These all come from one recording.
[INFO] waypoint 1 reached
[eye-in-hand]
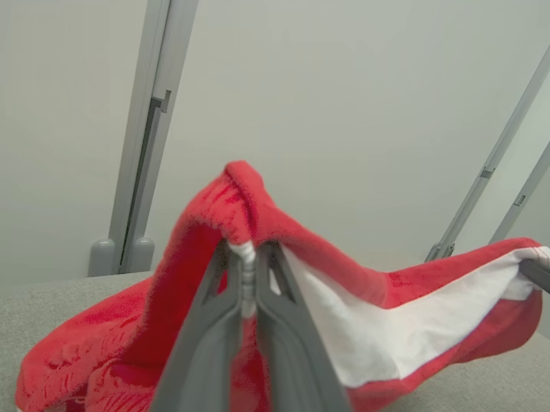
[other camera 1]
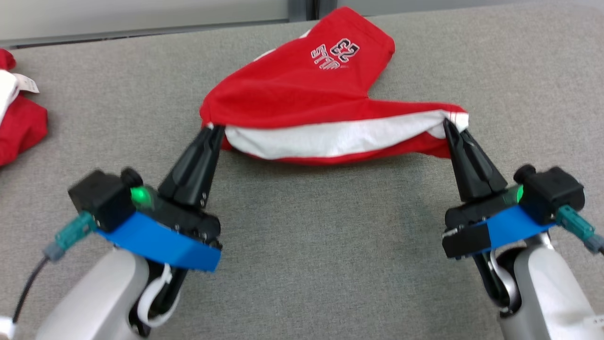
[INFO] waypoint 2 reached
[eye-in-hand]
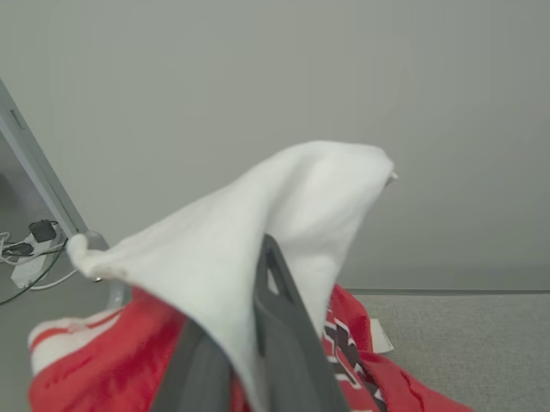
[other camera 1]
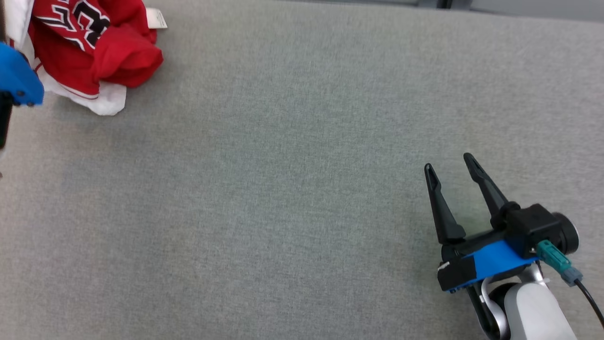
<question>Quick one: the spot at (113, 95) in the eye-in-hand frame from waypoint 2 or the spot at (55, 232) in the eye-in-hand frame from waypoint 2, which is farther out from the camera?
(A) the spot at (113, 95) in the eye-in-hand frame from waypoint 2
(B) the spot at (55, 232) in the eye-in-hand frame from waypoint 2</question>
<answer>B</answer>
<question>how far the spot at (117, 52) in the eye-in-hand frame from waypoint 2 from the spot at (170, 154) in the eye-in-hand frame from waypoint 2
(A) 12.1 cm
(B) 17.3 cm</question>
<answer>B</answer>
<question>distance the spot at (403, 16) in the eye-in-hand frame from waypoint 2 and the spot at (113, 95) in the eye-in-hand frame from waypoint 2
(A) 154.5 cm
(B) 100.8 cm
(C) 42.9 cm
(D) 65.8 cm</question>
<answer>C</answer>
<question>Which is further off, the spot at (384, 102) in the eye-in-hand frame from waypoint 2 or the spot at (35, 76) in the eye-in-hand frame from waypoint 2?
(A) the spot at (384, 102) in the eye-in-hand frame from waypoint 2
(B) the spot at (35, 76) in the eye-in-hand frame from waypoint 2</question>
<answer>B</answer>
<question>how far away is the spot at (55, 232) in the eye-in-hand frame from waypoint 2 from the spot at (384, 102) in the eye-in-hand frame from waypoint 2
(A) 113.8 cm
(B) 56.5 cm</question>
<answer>A</answer>
